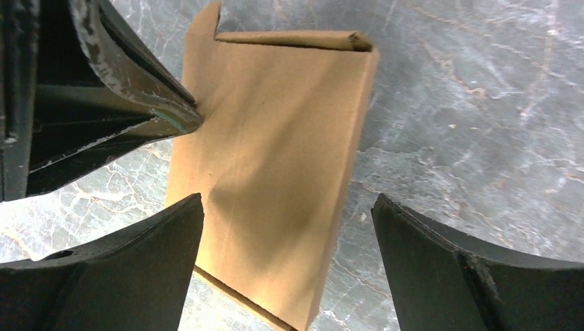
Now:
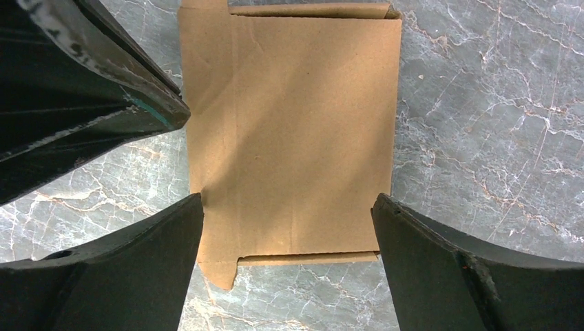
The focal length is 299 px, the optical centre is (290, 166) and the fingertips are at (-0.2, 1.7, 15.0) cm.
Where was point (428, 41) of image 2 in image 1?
[464, 92]
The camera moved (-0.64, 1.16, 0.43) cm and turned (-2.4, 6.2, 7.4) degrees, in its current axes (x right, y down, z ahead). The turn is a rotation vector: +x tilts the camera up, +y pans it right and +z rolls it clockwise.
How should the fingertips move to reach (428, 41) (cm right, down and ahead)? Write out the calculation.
In image 1: (464, 92)
Lens distortion: small
With the camera's turn undone = (464, 92) rotated by (2.4, -6.2, -7.4) degrees = (414, 64)
Parallax in y = 64 - 41 = 23 px
Pixels from centre = 64 - 166 = -102 px
Depth = (focal length * move down - pixels from centre * move ahead) / parallax = (299 * 1.16 - (-102) * 0.43) / 23 = (346.84 - (-43.86)) / 23 = 390.7 / 23 = 17.0 cm
Right of the camera = (x - centre x) * depth / focal length = (428 - 290) * 17.0 / 299 = 7.8 cm
Down from the camera = (y - centre y) * depth / focal length = (41 - 166) * 17.0 / 299 = -7.1 cm
Offset = (right, down, depth) - fingertips = (7.8, -7.1, 17.0) - (-0.2, 1.7, 15.0) = (8.0, -8.8, 2.0) cm
Is that point where the fingertips would close? no
